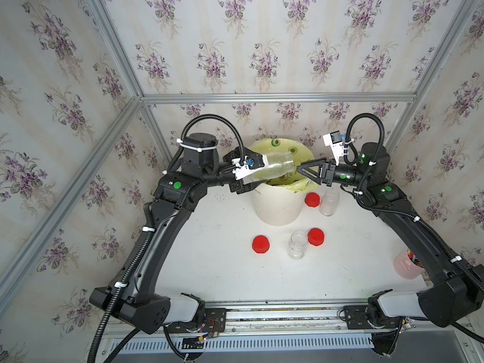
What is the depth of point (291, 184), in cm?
74.9
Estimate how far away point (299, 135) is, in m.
1.16
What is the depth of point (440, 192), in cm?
88.2
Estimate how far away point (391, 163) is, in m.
1.21
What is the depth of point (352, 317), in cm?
74.7
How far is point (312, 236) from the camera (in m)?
0.93
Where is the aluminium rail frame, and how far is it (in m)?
(295, 324), 0.741 m
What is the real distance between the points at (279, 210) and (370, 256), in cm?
41.9
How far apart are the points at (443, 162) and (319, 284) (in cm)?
67.5
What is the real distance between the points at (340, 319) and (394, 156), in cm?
87.0
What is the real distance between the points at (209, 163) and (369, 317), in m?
0.71
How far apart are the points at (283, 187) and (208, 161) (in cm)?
31.7
